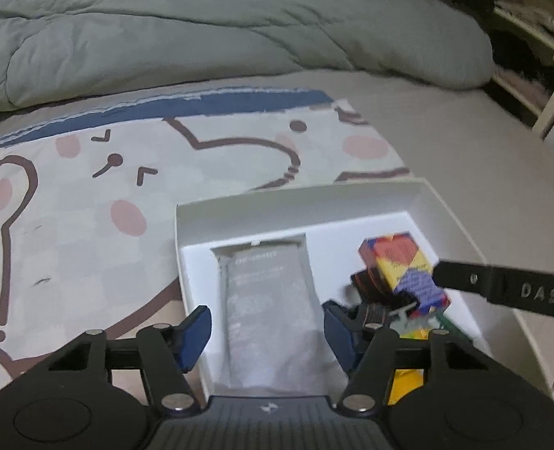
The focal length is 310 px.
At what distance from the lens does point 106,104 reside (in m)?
0.403

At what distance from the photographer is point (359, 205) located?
1.019 feet

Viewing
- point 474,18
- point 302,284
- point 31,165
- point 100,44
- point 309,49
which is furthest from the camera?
point 474,18

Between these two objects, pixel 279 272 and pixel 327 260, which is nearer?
pixel 279 272

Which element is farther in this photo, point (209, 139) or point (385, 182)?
point (209, 139)

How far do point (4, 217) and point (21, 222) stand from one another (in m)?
0.029

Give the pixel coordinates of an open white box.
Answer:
(269, 208)

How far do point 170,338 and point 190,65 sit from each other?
50.2 cm

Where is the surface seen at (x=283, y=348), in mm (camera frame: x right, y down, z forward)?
(5, 79, 186)

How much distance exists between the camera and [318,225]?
304 millimetres

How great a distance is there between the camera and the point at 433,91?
0.742 m

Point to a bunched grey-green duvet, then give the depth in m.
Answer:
[186, 24], 0.453 m

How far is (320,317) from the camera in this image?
0.220 meters

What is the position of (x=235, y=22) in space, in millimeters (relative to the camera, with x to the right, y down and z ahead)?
(-74, -385, 487)

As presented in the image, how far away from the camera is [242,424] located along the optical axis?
0.052 meters

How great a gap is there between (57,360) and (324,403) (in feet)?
0.246

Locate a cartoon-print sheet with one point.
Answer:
[63,208]

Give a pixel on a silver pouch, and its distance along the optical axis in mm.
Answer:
(265, 295), 218 mm

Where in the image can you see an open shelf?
(536,35)

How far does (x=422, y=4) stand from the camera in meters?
0.762

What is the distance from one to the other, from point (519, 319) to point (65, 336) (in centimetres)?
39.7

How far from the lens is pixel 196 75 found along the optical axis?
48.8 centimetres

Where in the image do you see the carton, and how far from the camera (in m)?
(397, 261), 0.271 m
